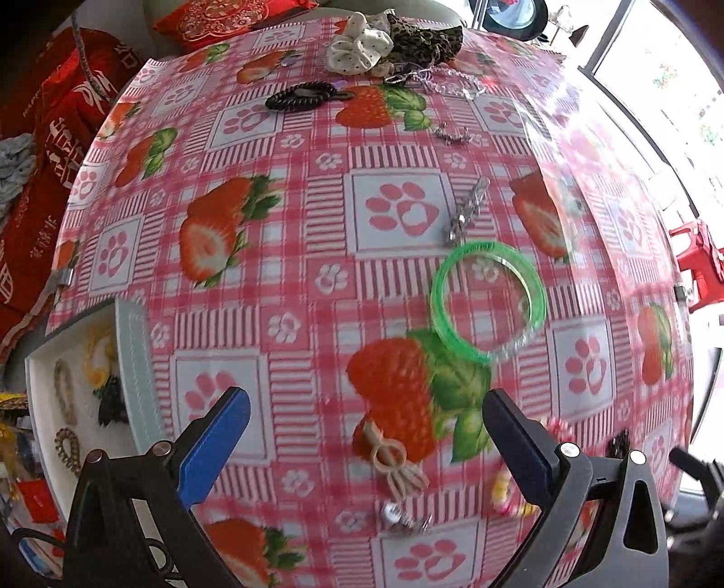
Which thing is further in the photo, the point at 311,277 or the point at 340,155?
the point at 340,155

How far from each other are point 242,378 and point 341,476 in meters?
0.083

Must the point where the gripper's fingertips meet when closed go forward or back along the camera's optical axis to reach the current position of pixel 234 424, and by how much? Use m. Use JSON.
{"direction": "back", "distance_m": 0.036}

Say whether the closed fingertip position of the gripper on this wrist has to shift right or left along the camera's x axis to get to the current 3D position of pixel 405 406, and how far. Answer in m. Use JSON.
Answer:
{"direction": "right", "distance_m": 0.023}

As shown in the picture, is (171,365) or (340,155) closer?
(171,365)

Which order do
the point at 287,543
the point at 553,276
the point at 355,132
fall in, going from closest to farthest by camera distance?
1. the point at 287,543
2. the point at 553,276
3. the point at 355,132

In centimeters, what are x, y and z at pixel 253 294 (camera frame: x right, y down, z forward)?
(-6.9, -0.9, 16.4)

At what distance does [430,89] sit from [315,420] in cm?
30.7

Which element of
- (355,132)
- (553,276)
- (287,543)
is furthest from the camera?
(355,132)

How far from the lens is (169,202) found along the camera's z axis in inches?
7.15

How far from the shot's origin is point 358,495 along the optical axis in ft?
0.455

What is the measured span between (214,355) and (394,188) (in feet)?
0.536

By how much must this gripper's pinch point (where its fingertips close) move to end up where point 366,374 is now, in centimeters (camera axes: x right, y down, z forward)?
(0.1, 0.2, 2.4)

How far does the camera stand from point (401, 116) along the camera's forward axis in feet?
0.656

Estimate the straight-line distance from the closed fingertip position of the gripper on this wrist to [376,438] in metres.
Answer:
0.039

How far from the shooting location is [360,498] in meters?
0.138

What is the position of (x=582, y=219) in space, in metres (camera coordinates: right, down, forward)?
(0.190, -0.079, 0.181)

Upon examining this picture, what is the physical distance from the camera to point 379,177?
184mm

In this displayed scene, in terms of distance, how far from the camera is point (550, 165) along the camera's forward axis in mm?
193

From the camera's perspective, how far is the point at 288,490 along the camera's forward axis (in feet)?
0.455

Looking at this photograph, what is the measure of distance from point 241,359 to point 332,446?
2.92 inches

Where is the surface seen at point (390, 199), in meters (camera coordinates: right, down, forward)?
(0.017, -0.075, 0.179)

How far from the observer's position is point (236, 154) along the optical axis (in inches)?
7.50

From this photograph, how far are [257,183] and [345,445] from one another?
189mm

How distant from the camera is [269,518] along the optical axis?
134 mm

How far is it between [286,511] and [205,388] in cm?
9.3

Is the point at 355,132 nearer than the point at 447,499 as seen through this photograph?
No
